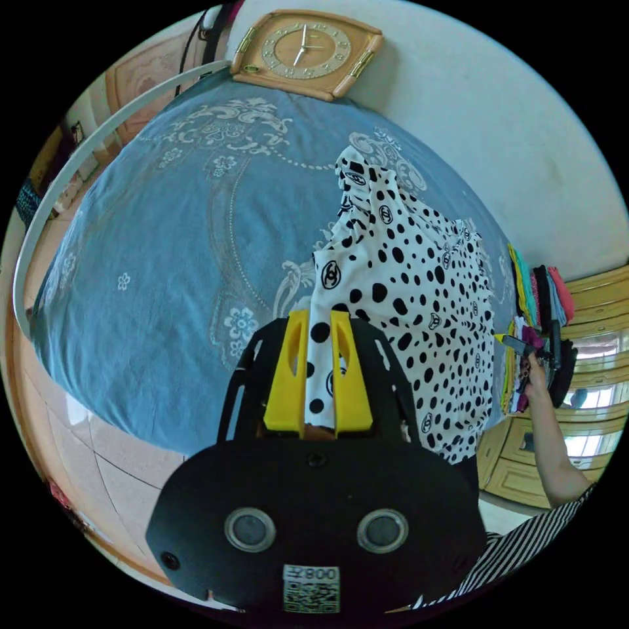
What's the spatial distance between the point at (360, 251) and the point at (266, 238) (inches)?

about 5.6 in

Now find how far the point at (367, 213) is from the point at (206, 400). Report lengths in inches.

about 14.5 in

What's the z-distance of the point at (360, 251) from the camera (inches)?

about 10.6 in

